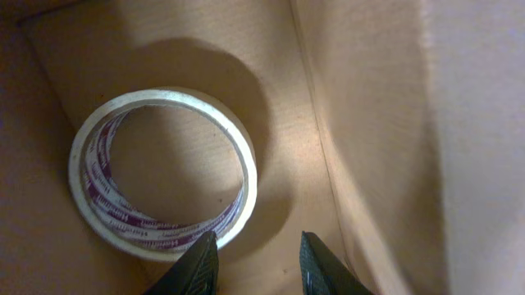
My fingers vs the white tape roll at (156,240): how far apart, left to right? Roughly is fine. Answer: 6 cm to the left.
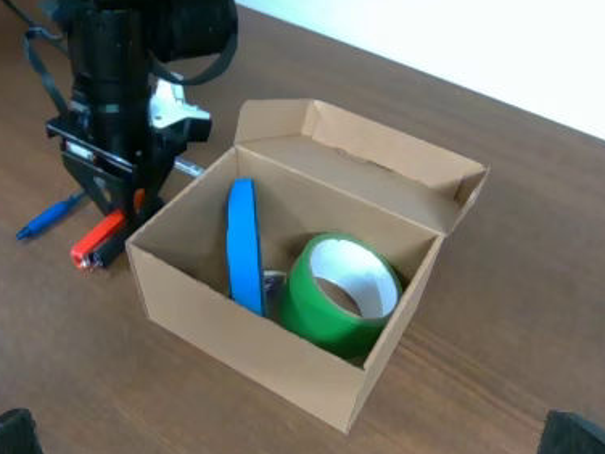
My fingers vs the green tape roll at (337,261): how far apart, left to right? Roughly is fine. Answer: 3 cm to the right.
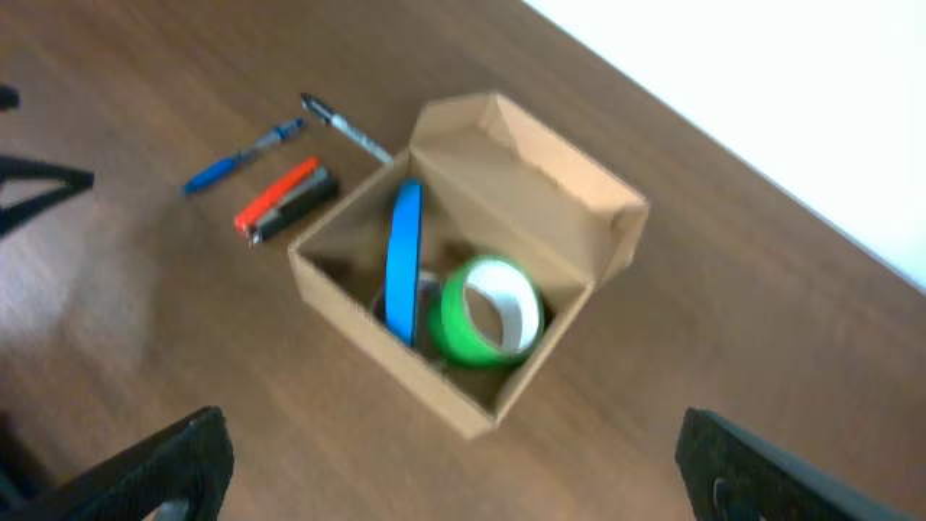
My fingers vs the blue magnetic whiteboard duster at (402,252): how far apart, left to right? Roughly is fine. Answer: 5 cm to the left.
